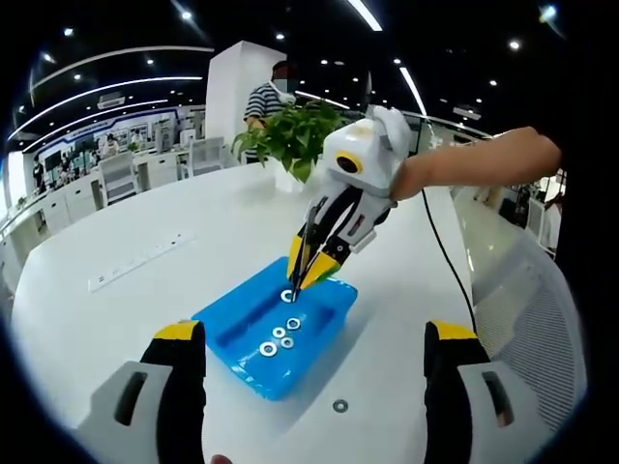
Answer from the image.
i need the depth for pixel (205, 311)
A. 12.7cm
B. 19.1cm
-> B. 19.1cm
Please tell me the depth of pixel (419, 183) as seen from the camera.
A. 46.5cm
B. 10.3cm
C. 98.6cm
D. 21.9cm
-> D. 21.9cm
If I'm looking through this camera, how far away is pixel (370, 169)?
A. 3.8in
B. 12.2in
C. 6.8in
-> C. 6.8in
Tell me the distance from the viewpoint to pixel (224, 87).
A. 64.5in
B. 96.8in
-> B. 96.8in
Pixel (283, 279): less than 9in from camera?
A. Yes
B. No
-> B. No
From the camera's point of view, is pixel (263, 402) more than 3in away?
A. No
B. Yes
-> B. Yes
